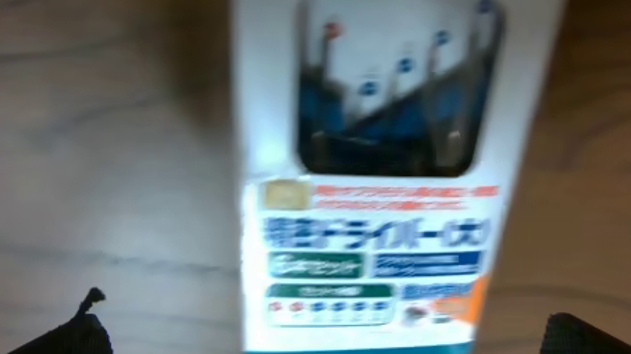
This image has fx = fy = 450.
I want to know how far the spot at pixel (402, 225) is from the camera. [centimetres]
12.5 cm
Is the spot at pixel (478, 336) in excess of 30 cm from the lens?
No
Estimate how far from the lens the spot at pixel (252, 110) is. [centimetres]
11.0 cm
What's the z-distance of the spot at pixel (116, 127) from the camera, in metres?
0.130 m
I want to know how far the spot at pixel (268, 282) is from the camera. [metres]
0.131 m
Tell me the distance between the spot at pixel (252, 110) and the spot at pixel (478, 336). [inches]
5.2 in
